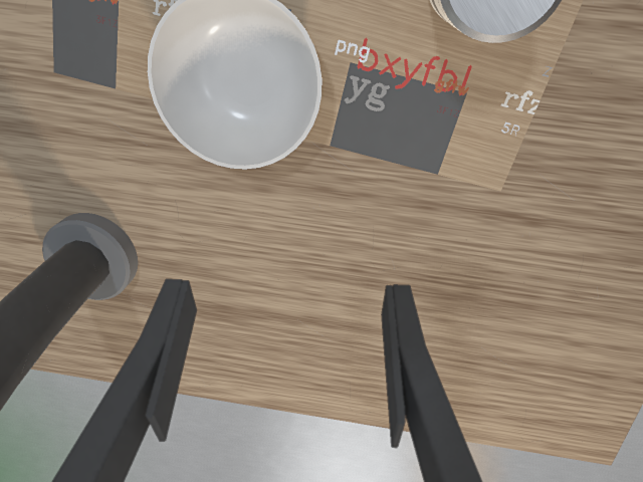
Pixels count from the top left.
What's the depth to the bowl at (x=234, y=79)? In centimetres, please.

41.4

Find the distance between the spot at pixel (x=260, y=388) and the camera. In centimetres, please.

56.9

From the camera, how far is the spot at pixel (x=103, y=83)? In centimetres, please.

43.5

